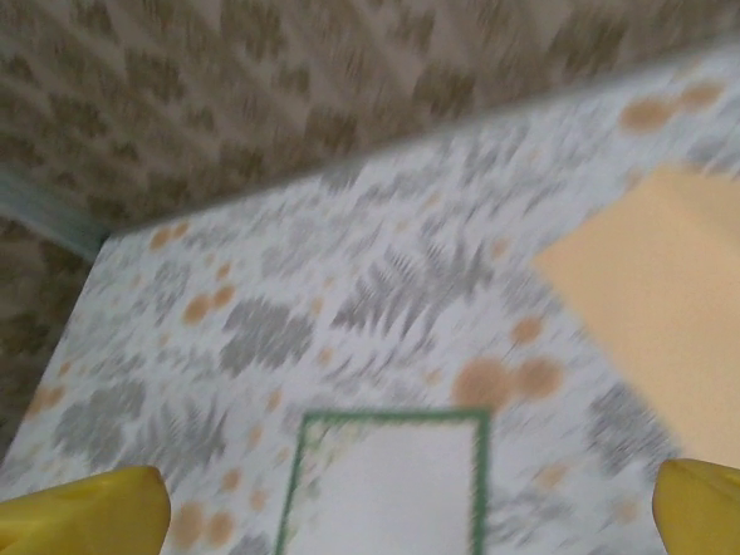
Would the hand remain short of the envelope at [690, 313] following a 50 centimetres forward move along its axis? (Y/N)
N
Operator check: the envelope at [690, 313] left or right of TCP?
The answer is right.
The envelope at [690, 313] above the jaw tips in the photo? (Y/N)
Y.
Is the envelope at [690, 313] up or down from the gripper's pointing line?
It's down.
